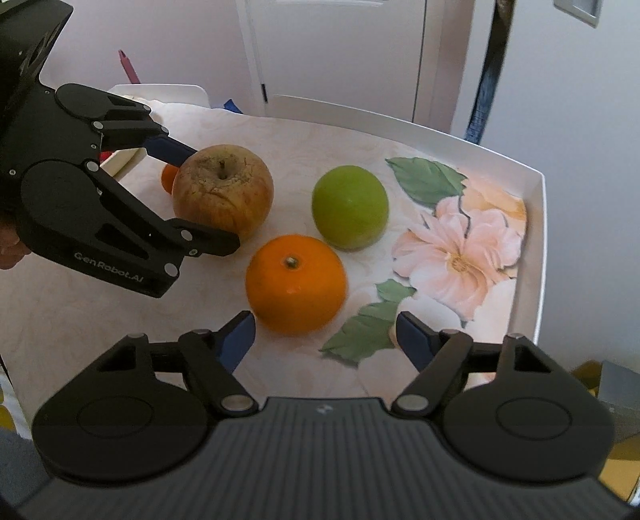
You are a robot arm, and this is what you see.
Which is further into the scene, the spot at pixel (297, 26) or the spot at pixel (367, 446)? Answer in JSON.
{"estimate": "spot at pixel (297, 26)"}
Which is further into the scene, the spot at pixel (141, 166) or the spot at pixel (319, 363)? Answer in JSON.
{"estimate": "spot at pixel (141, 166)"}
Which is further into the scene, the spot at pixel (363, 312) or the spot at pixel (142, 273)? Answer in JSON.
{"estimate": "spot at pixel (363, 312)"}
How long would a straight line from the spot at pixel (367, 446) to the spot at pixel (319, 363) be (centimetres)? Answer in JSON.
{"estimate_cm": 12.2}
